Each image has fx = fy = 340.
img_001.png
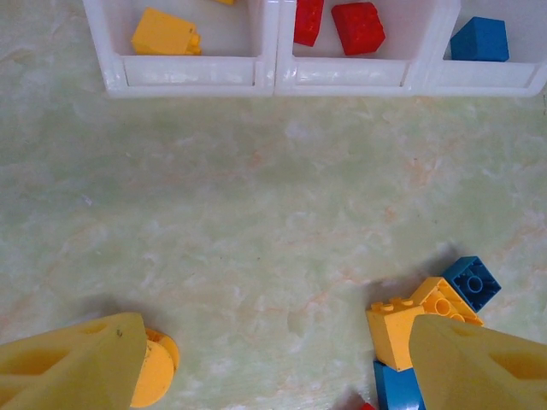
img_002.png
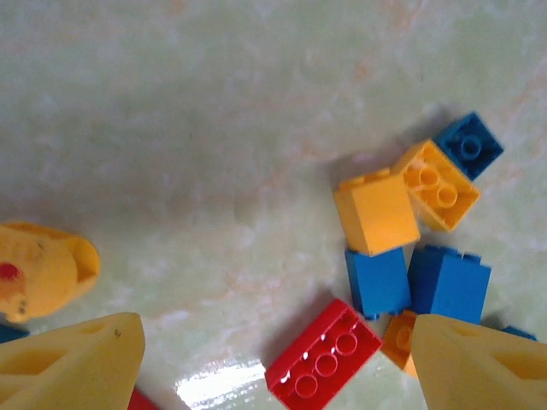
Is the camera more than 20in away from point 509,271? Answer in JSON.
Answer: {"answer": false}
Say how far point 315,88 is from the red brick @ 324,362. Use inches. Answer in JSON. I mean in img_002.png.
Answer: {"answer_in": 6.5}
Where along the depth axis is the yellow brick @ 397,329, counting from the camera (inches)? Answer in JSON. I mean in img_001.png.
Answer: {"answer_in": 9.3}
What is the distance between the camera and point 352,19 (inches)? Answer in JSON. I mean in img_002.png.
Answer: {"answer_in": 8.6}
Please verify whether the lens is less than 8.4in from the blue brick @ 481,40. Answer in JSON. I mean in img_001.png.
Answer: {"answer": false}
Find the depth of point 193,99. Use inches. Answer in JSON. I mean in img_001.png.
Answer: {"answer_in": 10.9}
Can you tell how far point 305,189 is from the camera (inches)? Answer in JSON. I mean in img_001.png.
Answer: {"answer_in": 10.9}
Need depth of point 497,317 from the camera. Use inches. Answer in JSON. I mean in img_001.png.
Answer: {"answer_in": 11.1}
